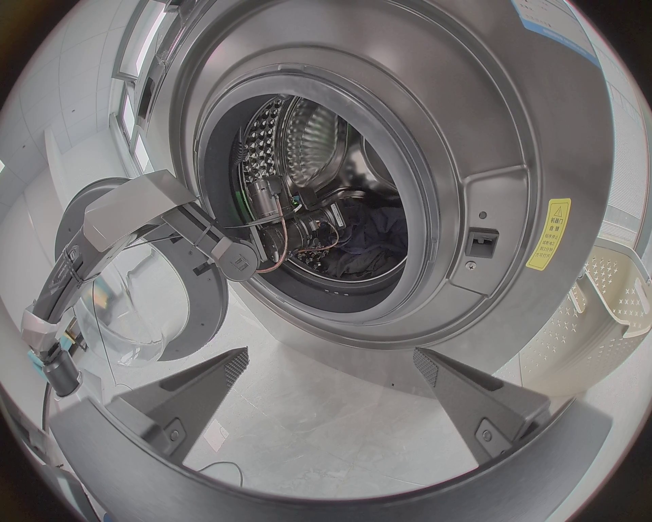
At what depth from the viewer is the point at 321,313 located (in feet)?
0.967

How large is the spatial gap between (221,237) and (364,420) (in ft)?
1.699

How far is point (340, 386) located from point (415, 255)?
48.2 cm

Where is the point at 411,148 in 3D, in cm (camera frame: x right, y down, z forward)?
(5.1, -6.8, 9.0)

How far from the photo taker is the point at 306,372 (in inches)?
19.85

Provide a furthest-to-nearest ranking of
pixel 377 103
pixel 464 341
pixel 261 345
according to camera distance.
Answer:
pixel 261 345 > pixel 464 341 > pixel 377 103

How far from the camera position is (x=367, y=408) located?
373 mm

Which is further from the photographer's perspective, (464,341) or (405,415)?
(405,415)

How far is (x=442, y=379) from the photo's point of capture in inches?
2.57

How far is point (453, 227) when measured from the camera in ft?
0.351

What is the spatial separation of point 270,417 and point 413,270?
1.898ft

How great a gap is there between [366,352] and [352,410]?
0.244 meters

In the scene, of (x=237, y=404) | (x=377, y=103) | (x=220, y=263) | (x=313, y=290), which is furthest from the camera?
(x=237, y=404)

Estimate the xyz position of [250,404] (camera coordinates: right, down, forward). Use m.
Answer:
(-0.245, 0.464, 0.443)

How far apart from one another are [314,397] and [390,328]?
0.392 metres

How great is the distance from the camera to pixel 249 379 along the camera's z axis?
0.520 metres

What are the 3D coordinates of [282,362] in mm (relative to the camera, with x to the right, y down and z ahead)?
(-155, 353, 553)

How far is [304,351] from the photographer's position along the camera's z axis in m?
0.523

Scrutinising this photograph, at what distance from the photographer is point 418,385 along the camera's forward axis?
31.4 cm

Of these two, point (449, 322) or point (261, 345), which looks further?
point (261, 345)

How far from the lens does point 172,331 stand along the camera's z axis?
307 mm

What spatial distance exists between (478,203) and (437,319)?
0.428 ft

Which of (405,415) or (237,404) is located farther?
(237,404)
